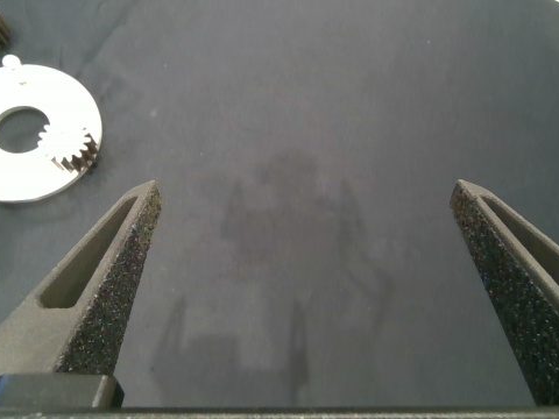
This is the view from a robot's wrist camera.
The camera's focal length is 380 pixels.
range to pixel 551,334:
8.0 cm.
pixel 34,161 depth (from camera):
33.5 cm.
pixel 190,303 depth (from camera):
33.2 cm.
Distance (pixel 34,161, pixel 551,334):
38.5 cm.
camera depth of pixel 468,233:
11.7 cm.
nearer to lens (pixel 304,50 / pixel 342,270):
Pixel 342,270.
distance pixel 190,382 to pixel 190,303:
6.5 cm.
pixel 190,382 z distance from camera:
31.3 cm.
